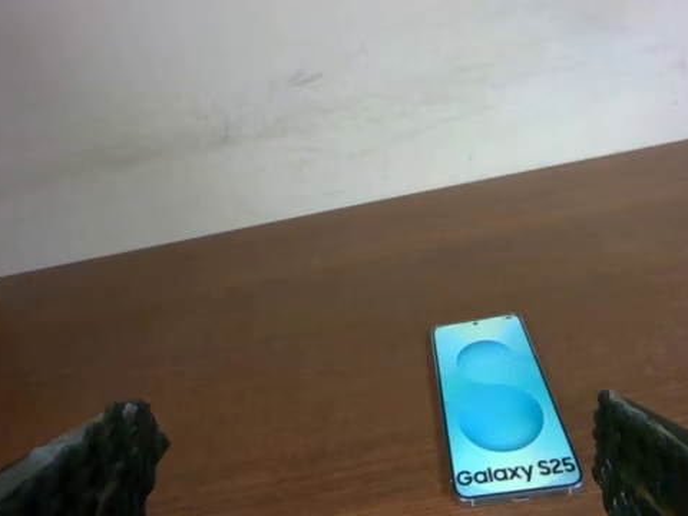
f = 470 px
Of point (43, 410) and the phone at (505, 409), the one nearer the lens is the phone at (505, 409).
Of point (70, 314) and point (384, 317), the shallower in depth is point (384, 317).
In this image, the depth of point (313, 476) is roughly 29 centimetres.
Measured from the camera, the closer of point (439, 169) and point (684, 310) is point (684, 310).
Along the camera's viewing axis, point (515, 280) is 41 centimetres out.
